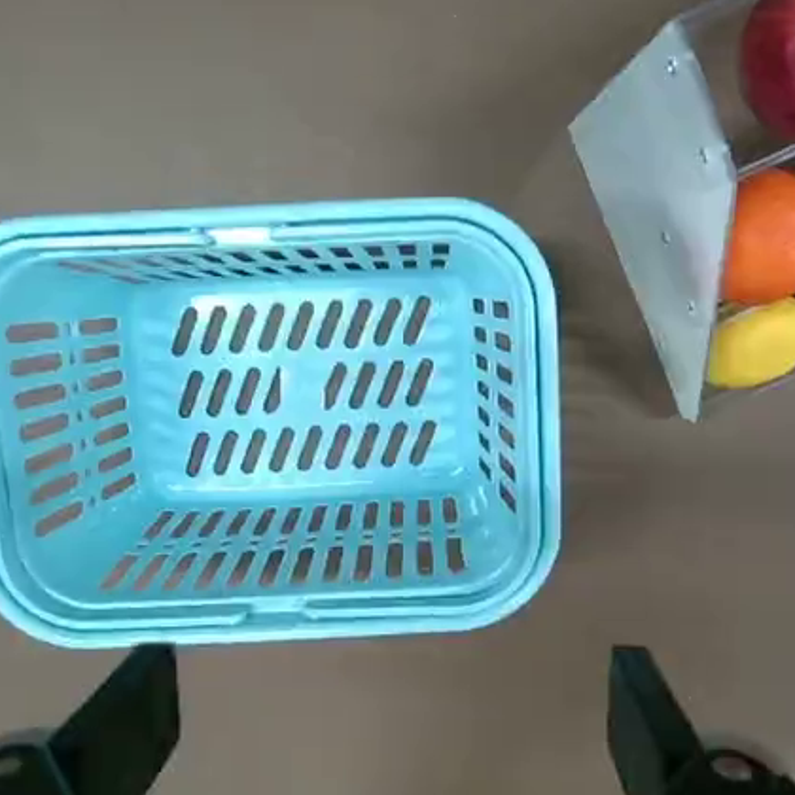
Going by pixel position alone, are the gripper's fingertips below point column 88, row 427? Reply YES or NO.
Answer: YES.
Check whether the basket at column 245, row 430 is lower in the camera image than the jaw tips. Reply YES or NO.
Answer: NO.
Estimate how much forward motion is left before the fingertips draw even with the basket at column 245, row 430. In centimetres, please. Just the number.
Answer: 41.1
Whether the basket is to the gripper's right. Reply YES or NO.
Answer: NO.
